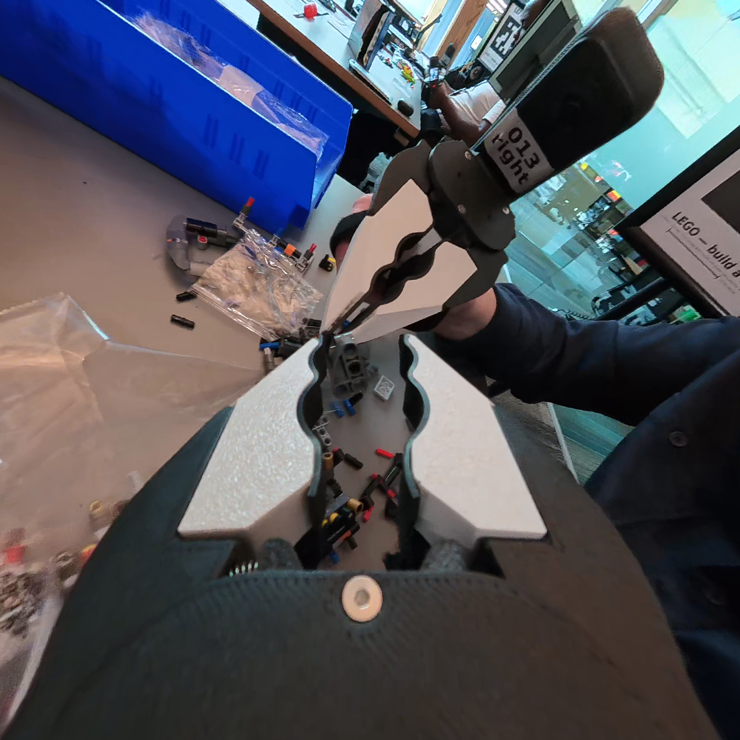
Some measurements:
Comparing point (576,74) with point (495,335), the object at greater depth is point (495,335).
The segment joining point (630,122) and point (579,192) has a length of four hundred eighty-nine centimetres.
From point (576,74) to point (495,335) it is twenty-two centimetres.
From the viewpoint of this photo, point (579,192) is three hundred ninety-three centimetres away.
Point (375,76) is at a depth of one hundred forty-one centimetres.
